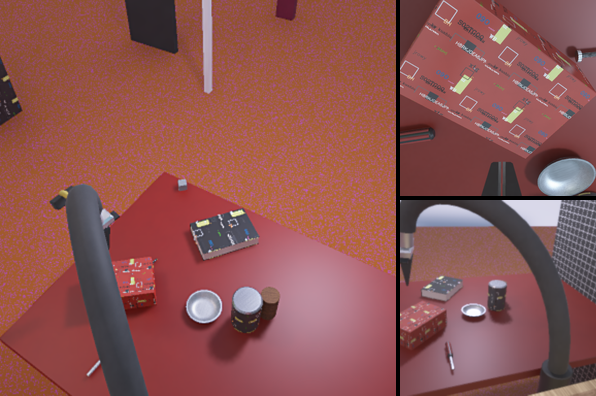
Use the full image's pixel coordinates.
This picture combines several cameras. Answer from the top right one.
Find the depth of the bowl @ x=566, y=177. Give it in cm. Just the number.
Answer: 42.4
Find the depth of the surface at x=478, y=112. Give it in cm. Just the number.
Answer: 26.0
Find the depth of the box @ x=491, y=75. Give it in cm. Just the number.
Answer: 23.7
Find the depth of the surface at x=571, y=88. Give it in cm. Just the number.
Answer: 25.0
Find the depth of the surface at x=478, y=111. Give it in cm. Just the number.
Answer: 25.9
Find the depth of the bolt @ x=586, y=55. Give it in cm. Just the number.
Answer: 29.5
